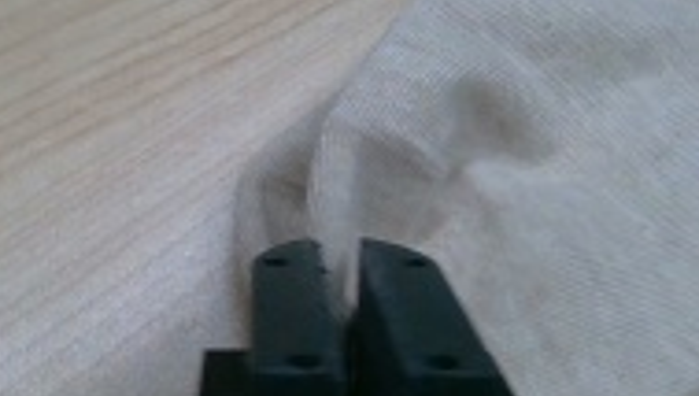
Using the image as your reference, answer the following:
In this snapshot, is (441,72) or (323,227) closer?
(323,227)

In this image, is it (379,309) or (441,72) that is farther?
(441,72)

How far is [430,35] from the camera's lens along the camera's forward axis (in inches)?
5.60

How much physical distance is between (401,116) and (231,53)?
5.0cm

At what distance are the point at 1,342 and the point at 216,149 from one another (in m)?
0.052

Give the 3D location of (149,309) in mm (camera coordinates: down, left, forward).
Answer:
(19, 34, 131)

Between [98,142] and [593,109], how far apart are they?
93 mm

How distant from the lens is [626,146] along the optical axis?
0.151m

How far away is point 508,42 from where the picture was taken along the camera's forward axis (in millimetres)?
150

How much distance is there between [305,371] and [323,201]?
0.151 feet

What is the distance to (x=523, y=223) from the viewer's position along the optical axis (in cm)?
13.0

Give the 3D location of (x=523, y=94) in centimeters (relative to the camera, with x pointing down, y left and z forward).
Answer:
(-1.8, -3.0, 14.6)

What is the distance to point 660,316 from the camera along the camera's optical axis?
12.3 cm

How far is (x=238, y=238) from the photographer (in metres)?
0.137

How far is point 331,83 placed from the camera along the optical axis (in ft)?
0.538

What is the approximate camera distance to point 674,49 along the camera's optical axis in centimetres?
17.2

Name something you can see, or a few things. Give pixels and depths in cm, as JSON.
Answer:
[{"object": "beige ankle sock", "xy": [656, 168], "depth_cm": 14.8}]

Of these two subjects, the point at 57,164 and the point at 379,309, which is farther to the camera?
the point at 57,164
